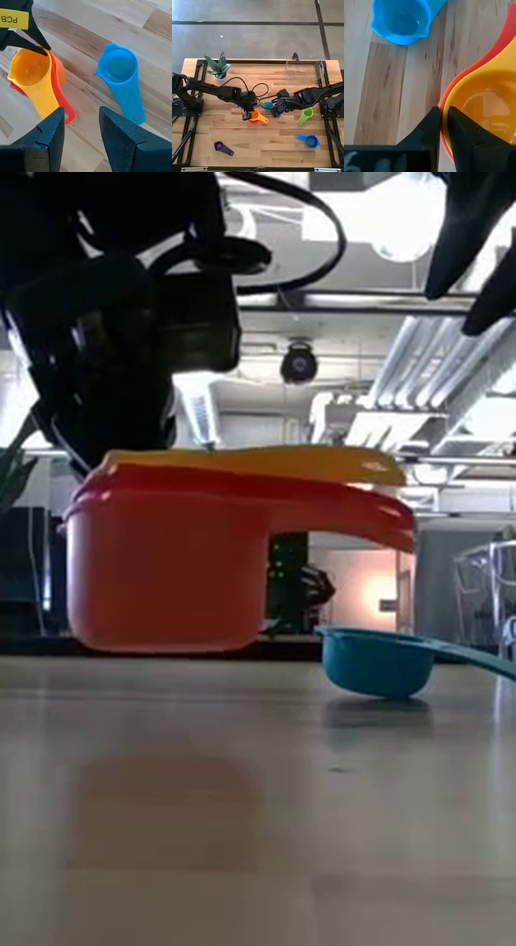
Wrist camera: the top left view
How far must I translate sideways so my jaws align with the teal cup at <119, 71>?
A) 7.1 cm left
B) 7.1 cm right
B
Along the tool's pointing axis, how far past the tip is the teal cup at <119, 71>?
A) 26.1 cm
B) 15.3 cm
B
